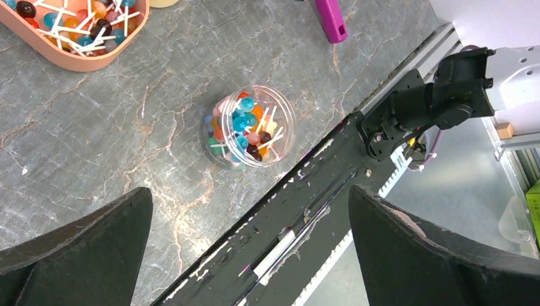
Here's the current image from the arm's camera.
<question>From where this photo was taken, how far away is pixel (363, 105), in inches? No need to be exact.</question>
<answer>~21in.</answer>
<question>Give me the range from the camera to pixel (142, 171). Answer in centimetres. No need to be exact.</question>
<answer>~32cm.</answer>
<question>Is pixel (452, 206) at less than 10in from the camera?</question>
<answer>Nope.</answer>
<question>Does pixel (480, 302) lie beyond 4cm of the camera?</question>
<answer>Yep.</answer>
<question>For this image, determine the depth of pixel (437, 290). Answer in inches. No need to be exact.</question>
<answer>~3in.</answer>
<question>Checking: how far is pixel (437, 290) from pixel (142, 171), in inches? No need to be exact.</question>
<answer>~11in.</answer>
